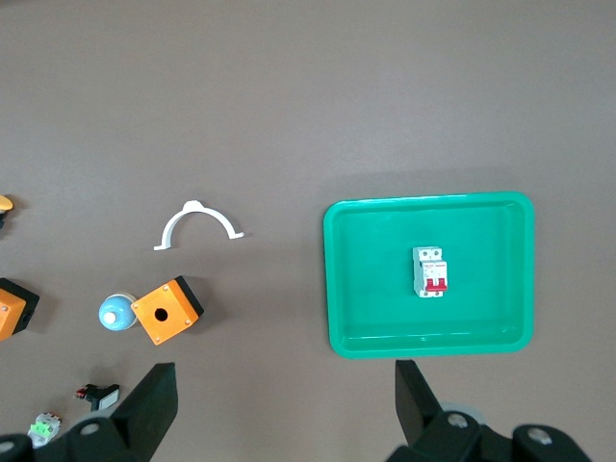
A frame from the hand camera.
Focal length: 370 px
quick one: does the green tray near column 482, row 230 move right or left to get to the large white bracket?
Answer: left
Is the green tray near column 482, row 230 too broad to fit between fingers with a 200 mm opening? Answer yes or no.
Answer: Yes
